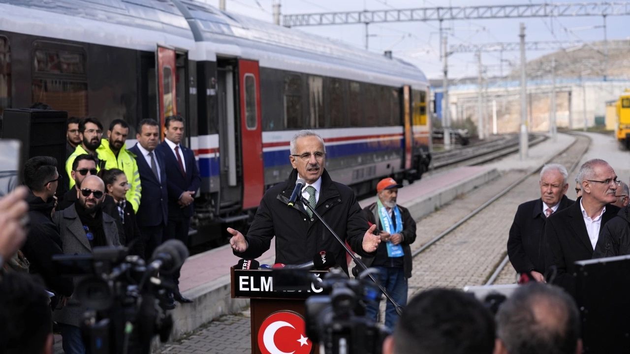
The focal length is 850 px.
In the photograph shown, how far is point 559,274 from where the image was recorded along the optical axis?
18.9ft

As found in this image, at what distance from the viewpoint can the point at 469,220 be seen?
18.4 m

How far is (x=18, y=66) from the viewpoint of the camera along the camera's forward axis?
29.8ft

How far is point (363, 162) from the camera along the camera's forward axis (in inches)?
817

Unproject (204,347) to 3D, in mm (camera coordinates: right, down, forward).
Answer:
(-1020, 1582, 7883)

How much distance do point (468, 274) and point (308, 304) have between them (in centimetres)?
970

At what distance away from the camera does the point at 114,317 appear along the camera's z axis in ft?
8.68

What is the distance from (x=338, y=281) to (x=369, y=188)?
19799mm

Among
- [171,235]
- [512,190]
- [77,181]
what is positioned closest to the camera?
[77,181]

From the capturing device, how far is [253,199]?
14211 millimetres

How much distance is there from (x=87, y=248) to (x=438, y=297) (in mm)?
3968

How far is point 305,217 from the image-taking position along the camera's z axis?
17.5 ft

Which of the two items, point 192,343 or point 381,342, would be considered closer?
point 381,342

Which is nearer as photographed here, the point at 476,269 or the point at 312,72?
the point at 476,269

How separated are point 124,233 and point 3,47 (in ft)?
10.7

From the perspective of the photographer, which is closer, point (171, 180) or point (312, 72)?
point (171, 180)

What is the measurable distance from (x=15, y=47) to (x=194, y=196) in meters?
2.60

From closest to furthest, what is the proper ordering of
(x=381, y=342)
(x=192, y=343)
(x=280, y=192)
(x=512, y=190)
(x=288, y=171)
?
1. (x=381, y=342)
2. (x=280, y=192)
3. (x=192, y=343)
4. (x=288, y=171)
5. (x=512, y=190)

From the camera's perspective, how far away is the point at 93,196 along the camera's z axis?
5.96 metres

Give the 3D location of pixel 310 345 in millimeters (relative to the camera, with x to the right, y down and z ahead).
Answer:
(-28, 996, 5023)

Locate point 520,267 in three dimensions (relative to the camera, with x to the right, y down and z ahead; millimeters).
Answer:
(1595, 701, 6598)

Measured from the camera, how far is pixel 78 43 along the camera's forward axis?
1008 centimetres

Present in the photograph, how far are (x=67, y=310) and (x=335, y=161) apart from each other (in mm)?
12917
